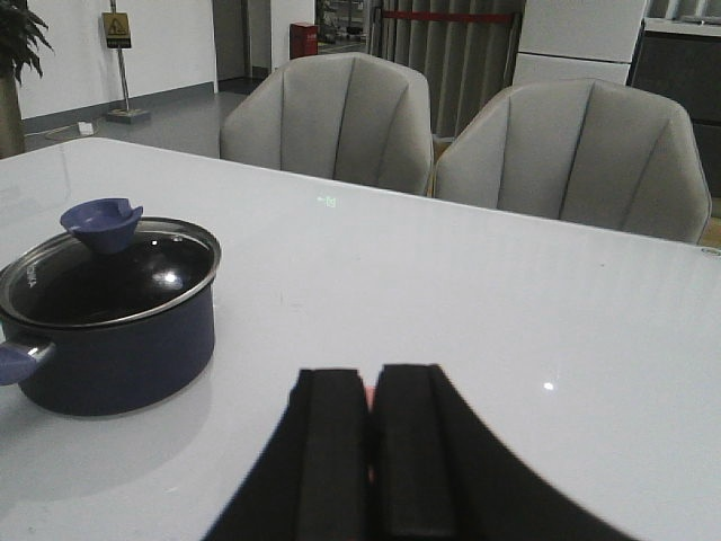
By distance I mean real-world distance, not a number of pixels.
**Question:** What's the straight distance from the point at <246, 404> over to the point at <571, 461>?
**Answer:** The estimated distance from the point at <571, 461> to the point at <246, 404> is 257 mm.

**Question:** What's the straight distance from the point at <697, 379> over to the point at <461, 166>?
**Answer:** The estimated distance from the point at <461, 166> to the point at <697, 379> is 650 mm.

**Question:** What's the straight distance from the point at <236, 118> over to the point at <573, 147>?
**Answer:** The estimated distance from the point at <573, 147> to the point at <236, 118> is 705 mm.

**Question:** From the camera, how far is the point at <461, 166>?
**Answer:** The estimated depth of the point at <461, 166> from the camera is 1088 mm.

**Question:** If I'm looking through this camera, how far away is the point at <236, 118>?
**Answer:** The point at <236, 118> appears at a camera distance of 1212 mm.

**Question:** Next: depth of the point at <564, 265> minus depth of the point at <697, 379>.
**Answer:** Along the viewing axis, the point at <564, 265> lies beyond the point at <697, 379> by 196 mm.

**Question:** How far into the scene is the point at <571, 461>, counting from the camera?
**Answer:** The z-distance from the camera to the point at <571, 461> is 419 mm.

